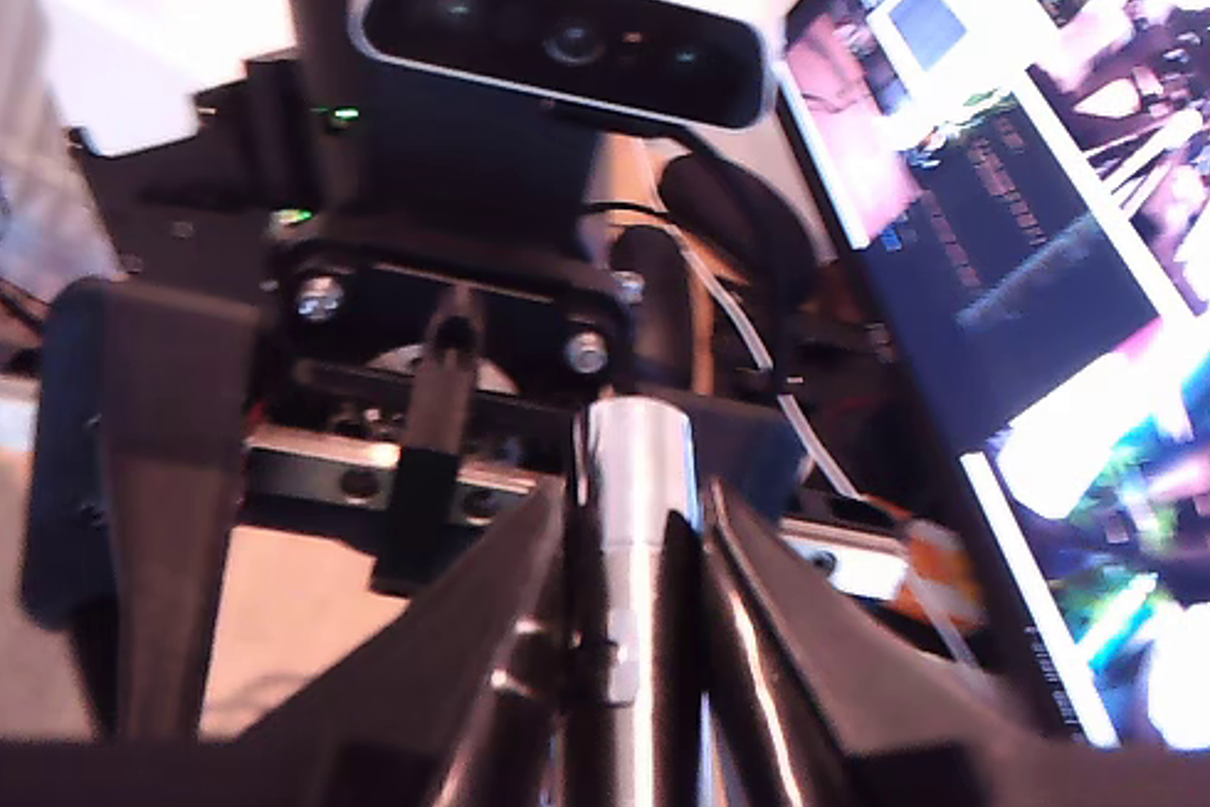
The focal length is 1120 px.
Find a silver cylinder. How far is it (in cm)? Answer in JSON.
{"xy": [630, 749], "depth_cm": 10.6}
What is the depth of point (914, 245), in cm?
73.7
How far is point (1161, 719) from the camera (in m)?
0.538
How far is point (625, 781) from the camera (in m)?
0.104
